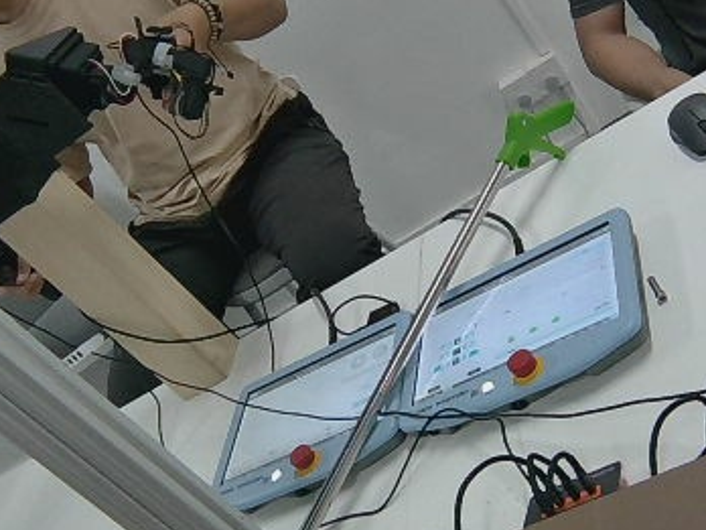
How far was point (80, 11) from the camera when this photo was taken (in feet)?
5.34

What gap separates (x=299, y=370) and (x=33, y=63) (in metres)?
0.52

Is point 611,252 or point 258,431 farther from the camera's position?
point 258,431

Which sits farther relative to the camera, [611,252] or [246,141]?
[246,141]

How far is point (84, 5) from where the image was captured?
5.334ft

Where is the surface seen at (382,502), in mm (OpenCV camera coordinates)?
(32, 257, 1012)

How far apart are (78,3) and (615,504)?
1.32 metres

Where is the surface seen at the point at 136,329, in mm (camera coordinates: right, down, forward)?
(-325, 98, 1427)

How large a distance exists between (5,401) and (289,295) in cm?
104.4

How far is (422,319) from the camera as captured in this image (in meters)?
1.10

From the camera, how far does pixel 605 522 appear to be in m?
0.66

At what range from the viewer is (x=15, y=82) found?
1209 mm

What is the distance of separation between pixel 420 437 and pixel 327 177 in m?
0.69

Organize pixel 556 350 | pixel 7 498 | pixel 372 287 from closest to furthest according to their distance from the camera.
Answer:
1. pixel 556 350
2. pixel 372 287
3. pixel 7 498

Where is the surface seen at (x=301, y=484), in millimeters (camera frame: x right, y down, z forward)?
(-59, 252, 1080)

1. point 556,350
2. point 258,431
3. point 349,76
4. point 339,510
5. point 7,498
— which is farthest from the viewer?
point 349,76

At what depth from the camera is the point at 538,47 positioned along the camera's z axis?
2.46 meters

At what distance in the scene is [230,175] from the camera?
1710mm

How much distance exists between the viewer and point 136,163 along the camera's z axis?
1.73 meters

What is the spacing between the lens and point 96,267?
4.537 ft

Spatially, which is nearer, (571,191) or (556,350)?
(556,350)

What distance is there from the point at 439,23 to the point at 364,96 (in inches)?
11.42

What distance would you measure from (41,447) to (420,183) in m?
2.13
